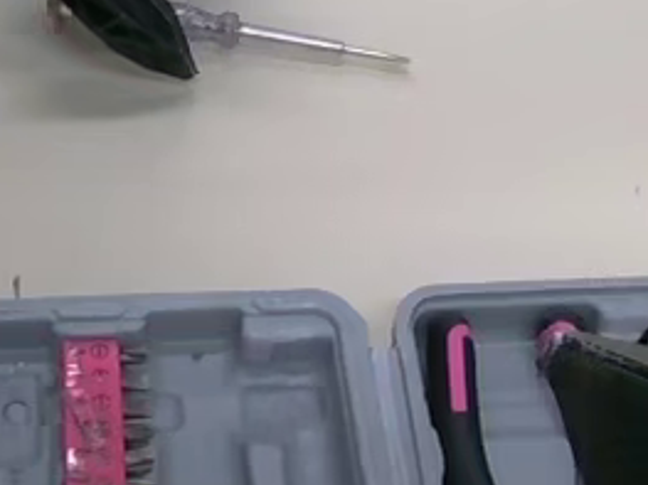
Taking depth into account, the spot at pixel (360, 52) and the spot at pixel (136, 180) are 9.7 centimeters apart.
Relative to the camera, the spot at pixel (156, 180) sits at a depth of 31.5 centimeters.
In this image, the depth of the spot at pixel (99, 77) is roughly 33.7 centimeters.
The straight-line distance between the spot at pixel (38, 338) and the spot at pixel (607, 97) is 21.6 centimeters.
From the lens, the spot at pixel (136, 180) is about 31.4 centimeters away.
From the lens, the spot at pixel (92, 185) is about 31.1 centimeters away.
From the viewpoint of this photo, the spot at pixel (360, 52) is 35.5 centimeters away.
